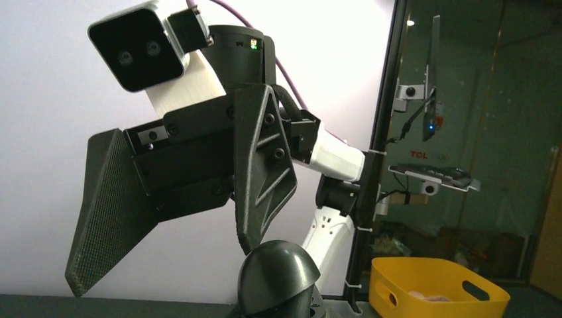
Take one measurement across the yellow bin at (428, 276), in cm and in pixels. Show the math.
True size ≈ 33.0 cm
Edges: (370, 287), (500, 287)
Apparent size = 500 − 370 = 130 px
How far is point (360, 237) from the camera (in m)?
0.765
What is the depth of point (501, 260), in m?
3.070
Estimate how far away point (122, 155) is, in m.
0.173
